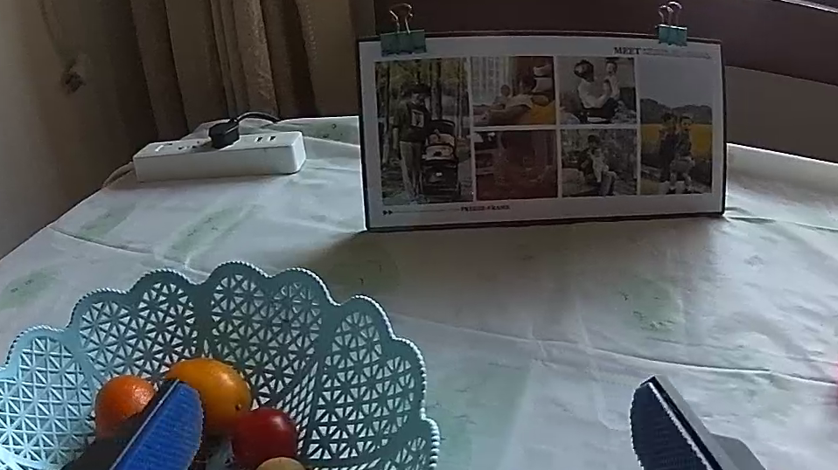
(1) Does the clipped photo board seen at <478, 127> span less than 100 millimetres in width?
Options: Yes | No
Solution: No
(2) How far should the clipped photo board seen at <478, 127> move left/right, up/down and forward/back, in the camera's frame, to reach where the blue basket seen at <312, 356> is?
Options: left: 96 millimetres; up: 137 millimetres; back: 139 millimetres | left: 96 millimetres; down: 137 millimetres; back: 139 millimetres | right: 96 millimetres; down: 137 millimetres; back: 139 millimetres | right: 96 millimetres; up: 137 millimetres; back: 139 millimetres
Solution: left: 96 millimetres; down: 137 millimetres; back: 139 millimetres
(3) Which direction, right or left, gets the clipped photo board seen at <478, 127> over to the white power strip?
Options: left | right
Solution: left
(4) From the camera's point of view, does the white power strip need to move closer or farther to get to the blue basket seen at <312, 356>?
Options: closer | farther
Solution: closer
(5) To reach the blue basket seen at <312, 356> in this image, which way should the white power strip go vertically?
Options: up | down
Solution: down
